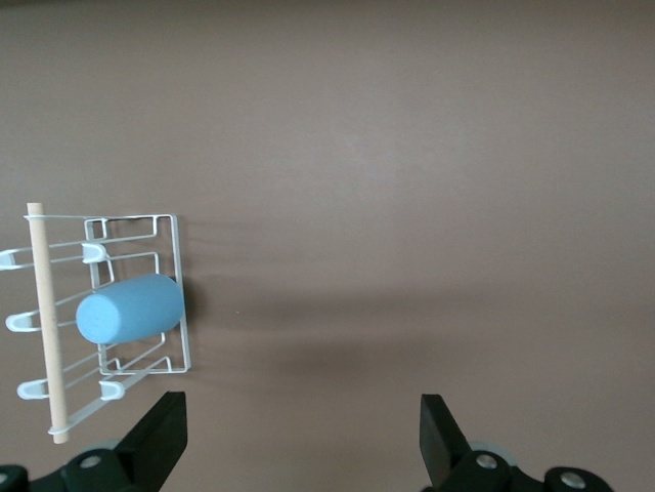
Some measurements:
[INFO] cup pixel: (128, 311)
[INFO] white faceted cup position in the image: Not in view
